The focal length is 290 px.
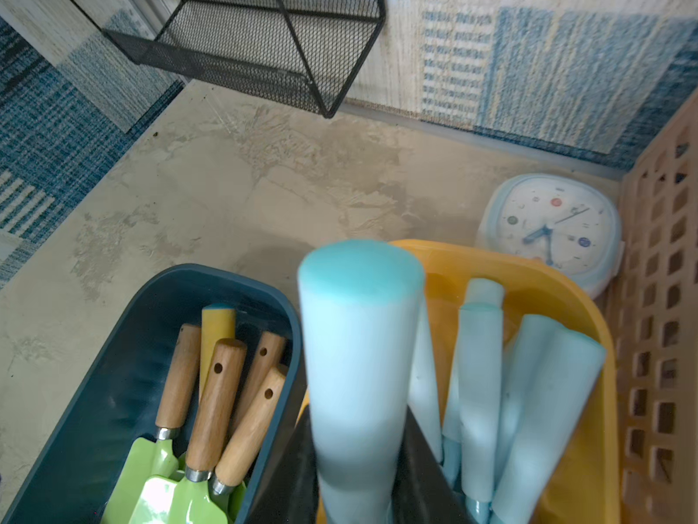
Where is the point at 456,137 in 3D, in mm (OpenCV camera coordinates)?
(124, -134, 336)

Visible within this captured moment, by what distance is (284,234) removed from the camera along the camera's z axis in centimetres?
32.8

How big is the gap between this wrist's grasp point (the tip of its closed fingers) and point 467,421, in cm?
11.2

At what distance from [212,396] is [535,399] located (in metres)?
0.20

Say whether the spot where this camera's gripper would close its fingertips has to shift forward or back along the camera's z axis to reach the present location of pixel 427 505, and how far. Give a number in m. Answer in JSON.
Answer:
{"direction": "back", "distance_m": 0.036}

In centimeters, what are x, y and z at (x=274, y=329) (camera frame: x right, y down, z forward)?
(-7.0, 5.9, 27.9)

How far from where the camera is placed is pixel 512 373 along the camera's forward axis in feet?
0.57

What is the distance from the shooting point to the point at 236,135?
0.42 metres

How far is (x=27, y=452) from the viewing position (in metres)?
0.29

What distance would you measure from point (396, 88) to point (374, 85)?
0.100ft

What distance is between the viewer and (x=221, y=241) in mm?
345

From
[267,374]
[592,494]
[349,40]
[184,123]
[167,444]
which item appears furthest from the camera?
[184,123]

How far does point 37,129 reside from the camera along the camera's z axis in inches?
16.48

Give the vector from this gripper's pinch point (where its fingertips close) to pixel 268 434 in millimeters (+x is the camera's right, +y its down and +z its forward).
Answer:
(-53, 51, 90)

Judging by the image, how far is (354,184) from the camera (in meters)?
0.33

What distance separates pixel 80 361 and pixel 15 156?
30.3cm

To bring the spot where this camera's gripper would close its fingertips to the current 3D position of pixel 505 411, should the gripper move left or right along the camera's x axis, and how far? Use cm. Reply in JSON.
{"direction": "right", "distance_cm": 9.0}

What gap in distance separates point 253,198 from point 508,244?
28.2cm

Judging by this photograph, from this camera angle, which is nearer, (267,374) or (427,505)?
(427,505)

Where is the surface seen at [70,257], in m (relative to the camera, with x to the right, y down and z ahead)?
(-0.366, -0.005, 0.393)

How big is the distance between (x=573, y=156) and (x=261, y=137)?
372 mm

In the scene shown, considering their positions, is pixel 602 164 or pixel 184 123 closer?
pixel 602 164

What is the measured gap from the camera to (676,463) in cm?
12.7

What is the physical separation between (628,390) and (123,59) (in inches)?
27.86

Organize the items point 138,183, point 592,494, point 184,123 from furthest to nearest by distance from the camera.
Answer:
point 184,123, point 138,183, point 592,494

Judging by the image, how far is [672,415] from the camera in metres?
0.14

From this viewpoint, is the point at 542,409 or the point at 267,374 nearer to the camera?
the point at 542,409
